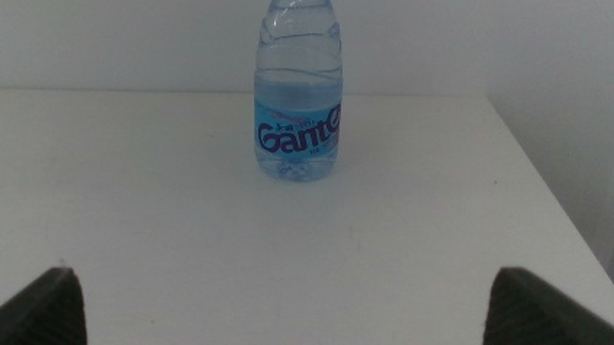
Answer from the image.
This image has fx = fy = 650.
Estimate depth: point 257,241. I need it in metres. about 0.431 metres
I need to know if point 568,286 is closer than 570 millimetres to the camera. yes
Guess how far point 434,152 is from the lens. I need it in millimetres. about 559 millimetres
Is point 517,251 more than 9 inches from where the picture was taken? yes
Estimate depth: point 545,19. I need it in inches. about 24.8 inches
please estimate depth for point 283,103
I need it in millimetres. about 467 millimetres
